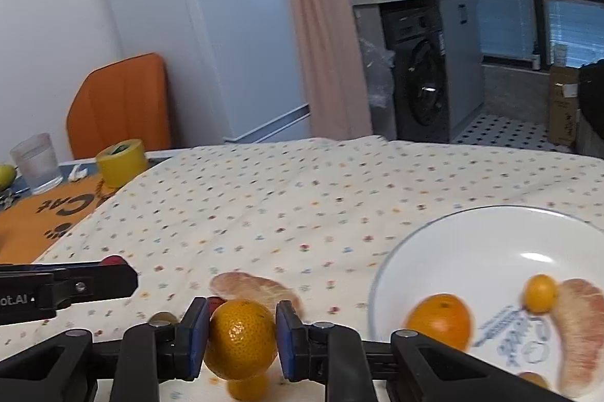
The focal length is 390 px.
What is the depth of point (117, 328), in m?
0.30
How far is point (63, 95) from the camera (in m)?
1.23
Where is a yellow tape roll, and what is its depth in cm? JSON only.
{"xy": [120, 162], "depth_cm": 56.4}
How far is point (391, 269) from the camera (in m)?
0.23
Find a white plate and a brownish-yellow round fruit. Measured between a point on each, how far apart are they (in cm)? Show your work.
White plate: at (479, 255), depth: about 24.5 cm
Brownish-yellow round fruit: at (240, 350), depth: about 12.1 cm
Offset across the image: about 17.4 cm
Depth offset = 24.5 - 12.1 = 12.4 cm
Total distance = sqrt(offset across the image^2 + depth offset^2) = sqrt(17.4^2 + 12.4^2) = 21.4 cm
